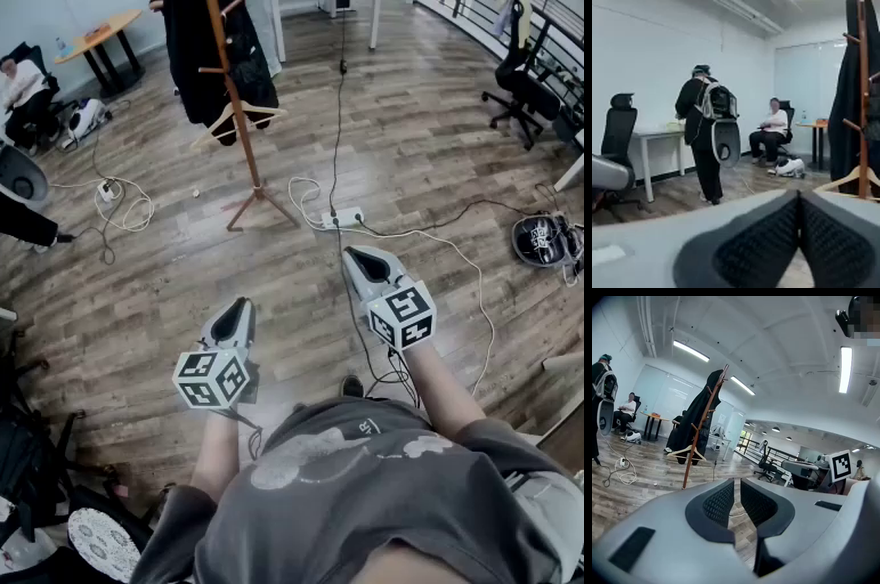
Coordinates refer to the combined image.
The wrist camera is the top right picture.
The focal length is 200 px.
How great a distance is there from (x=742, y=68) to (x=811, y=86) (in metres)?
1.495

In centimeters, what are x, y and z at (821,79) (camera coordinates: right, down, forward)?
(169.8, -128.0, 354.2)

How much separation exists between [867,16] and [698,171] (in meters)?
2.000

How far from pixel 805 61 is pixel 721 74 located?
1.788 metres

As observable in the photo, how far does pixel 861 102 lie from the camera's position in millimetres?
734

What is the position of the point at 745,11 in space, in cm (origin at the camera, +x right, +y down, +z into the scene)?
(4.8, -240.8, 314.3)

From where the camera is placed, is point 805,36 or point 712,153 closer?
point 712,153

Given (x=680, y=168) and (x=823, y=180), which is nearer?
(x=823, y=180)

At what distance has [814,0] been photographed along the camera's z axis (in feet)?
10.763

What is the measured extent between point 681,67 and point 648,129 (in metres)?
1.113

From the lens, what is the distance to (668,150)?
10.186 ft

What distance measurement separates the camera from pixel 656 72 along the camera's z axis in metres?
2.738

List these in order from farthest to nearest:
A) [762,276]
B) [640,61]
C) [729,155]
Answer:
1. [640,61]
2. [729,155]
3. [762,276]

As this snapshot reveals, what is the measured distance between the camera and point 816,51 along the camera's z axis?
3514 mm

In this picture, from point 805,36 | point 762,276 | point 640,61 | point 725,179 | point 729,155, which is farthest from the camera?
point 805,36

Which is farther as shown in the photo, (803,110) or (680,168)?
(803,110)

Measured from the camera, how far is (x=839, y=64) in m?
3.248

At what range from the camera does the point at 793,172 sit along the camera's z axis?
9.566 feet

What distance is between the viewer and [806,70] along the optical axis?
3.752m

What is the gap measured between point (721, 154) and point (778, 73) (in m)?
3.013

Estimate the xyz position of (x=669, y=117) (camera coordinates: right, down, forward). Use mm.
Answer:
(-989, -356, 2995)

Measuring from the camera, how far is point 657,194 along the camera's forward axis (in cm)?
257.1

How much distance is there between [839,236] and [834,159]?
96.9cm
